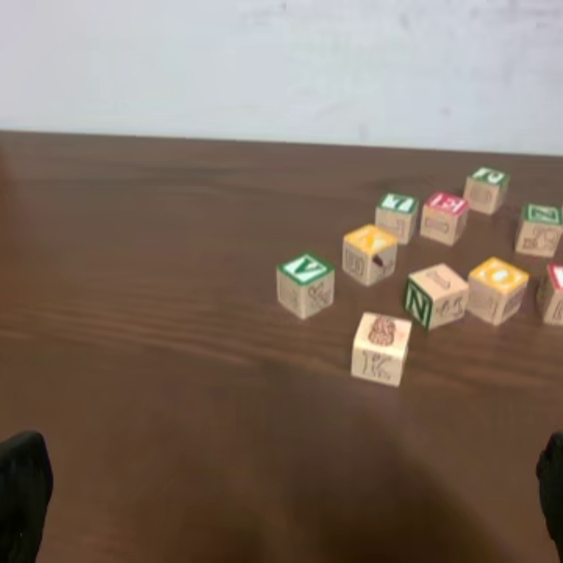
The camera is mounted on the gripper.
Q: Set the gripper width for the pale block near <368, 243>: how wide is it? Use cm. Number only.
A: 3.9
Q: Find the depth of the pale block near <368, 243>. Use cm. Number only.
A: 37.8
